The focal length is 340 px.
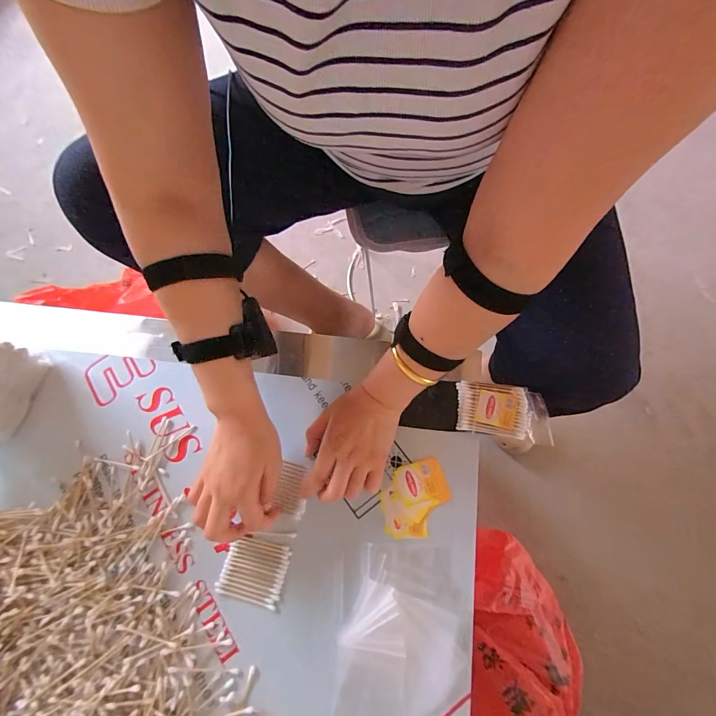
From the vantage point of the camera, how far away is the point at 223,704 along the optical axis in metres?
0.354

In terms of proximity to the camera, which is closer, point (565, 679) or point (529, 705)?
point (529, 705)

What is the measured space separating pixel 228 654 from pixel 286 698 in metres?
0.075

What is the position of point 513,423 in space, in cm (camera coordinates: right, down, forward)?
(18.0, 7.6, 39.6)

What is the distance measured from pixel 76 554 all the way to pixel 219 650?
204mm

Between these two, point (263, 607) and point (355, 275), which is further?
point (355, 275)

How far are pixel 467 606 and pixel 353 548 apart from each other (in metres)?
0.130

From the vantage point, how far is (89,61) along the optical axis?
19.8 cm

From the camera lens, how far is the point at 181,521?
0.410m

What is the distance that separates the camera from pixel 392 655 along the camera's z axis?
1.151 feet

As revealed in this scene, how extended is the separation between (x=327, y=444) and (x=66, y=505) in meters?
0.338

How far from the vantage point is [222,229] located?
33.3 cm

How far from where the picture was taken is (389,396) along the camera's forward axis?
396mm

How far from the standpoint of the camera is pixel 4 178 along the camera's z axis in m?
1.272

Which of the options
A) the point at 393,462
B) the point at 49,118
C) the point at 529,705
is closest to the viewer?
the point at 393,462

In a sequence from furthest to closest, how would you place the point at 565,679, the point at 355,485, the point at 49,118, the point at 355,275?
the point at 49,118
the point at 355,275
the point at 565,679
the point at 355,485

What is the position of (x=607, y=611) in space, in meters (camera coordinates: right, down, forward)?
(0.511, 0.519, 0.702)

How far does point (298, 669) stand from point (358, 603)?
8.9 centimetres

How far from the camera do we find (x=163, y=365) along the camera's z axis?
0.483 meters

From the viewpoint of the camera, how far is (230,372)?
341 mm

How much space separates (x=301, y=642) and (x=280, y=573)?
71mm

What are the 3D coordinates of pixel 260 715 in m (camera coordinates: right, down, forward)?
(-0.099, 0.363, 0.349)

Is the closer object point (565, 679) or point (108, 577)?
point (108, 577)
